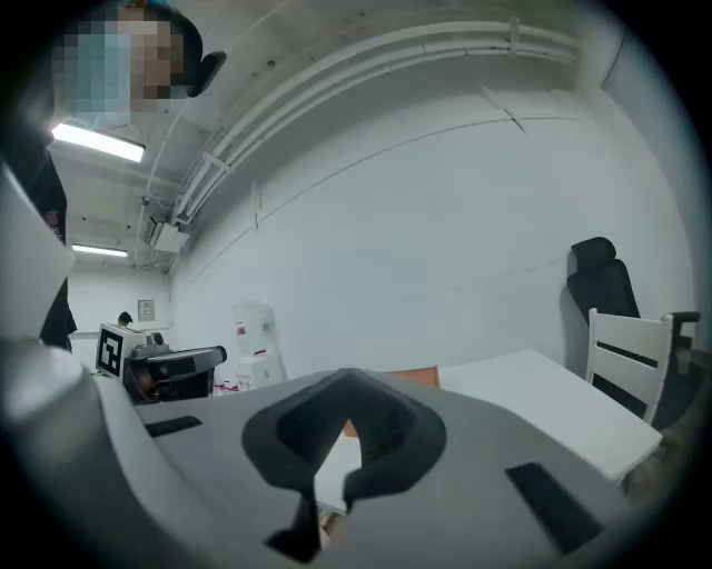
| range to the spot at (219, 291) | 1775 millimetres |
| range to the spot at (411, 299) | 946 millimetres |
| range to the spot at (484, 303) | 782 millimetres |
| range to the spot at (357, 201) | 1114 millimetres |
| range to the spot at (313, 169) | 1296 millimetres |
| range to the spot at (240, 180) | 1781 millimetres |
